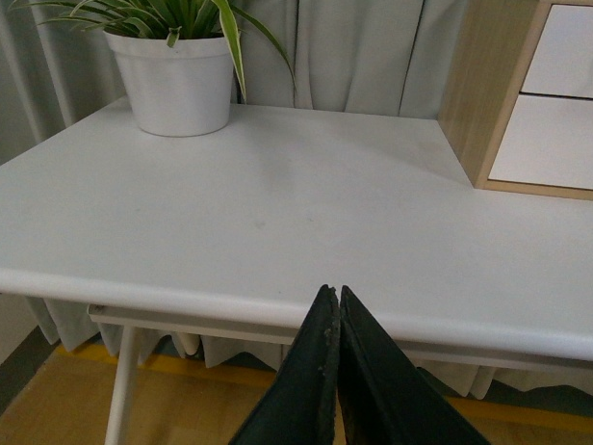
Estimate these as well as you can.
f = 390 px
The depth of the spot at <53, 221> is 14.9 in.
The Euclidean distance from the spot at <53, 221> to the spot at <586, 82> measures 21.8 in.
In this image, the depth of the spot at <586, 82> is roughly 15.2 in.
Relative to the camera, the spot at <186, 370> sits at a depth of 41.3 in.
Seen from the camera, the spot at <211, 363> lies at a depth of 39.9 in.
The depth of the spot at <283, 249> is 14.1 in.
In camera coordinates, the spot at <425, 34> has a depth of 23.6 in.
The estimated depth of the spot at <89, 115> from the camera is 27.0 in.
